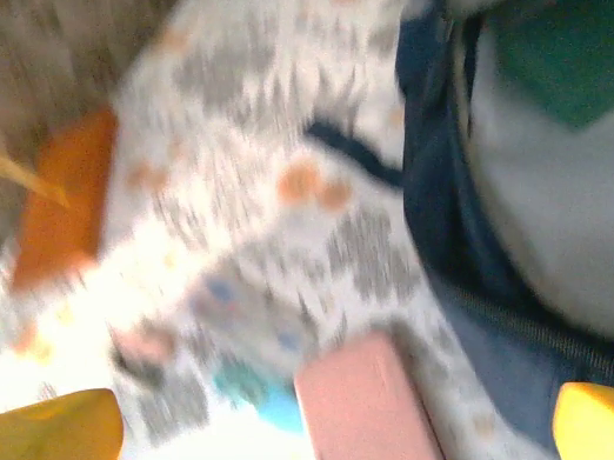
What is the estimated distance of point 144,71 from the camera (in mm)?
615

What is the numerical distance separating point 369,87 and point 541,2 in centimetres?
16.0

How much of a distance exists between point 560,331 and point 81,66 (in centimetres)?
67.3

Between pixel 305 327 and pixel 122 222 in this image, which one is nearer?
pixel 305 327

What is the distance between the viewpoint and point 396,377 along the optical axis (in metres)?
0.258

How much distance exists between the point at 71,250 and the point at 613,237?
0.478m

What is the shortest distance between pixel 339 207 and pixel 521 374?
192mm

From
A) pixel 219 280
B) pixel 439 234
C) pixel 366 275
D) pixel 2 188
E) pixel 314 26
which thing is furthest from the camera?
pixel 2 188

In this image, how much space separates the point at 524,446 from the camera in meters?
0.234

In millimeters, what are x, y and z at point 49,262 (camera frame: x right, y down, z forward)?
(-269, 35, 494)

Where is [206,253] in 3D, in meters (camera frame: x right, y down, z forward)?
(-0.088, 0.021, 0.412)

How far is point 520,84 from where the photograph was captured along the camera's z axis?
0.271m

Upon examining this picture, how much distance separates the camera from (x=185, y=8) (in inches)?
25.10

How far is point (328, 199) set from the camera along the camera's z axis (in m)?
0.371

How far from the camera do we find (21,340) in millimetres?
486

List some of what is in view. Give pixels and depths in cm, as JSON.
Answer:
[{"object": "case", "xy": [376, 434], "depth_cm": 24.7}]

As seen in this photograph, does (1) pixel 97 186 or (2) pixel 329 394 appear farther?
(1) pixel 97 186

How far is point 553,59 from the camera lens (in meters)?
0.263
